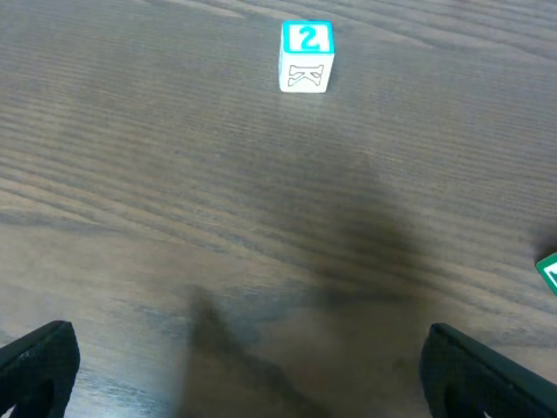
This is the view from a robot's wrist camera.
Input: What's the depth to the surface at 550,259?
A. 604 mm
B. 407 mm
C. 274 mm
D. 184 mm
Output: D. 184 mm
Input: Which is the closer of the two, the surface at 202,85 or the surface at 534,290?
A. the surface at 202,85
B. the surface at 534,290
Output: B. the surface at 534,290
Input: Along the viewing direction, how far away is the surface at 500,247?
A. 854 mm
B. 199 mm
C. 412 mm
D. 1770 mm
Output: B. 199 mm
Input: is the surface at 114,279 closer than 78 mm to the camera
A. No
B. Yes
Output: A. No
